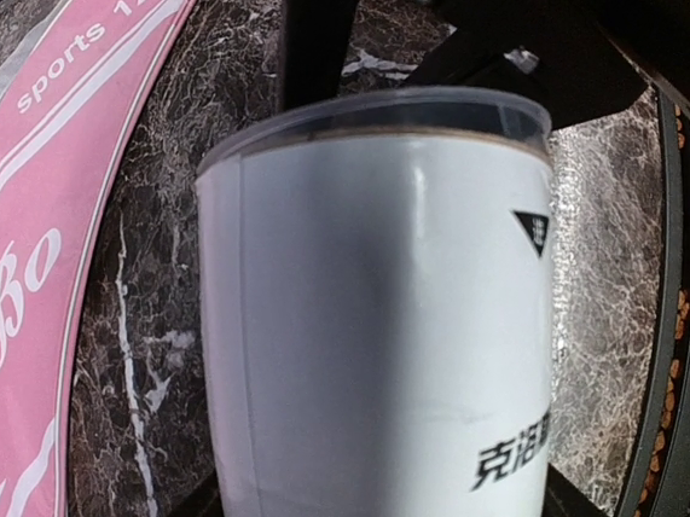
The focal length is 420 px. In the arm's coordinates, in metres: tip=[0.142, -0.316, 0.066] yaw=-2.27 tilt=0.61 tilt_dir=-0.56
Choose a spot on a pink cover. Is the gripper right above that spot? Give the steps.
Pink cover: at (67, 112)
Going straight down, the gripper lands at: (396, 422)
Error right in the image ≈ -0.178 m
Error up in the image ≈ 0.150 m
Image right, in the arm's axes = (cos(yaw), sin(yaw)) = (cos(-2.27), sin(-2.27)) = (-0.644, -0.765)
Image up, in the arm's axes = (-sin(yaw), cos(yaw)) = (0.765, -0.644)
Move = error right · image right + error up · image up = -0.178 · (-0.644, -0.765) + 0.150 · (0.765, -0.644) = (0.229, 0.040) m
Goal = tip + move = (0.142, -0.316) + (0.229, 0.040) = (0.371, -0.276) m
Length of the move = √(0.229² + 0.040²) = 0.232 m
Lined up (within 0.02 m)? 0.232 ≥ 0.02, so no
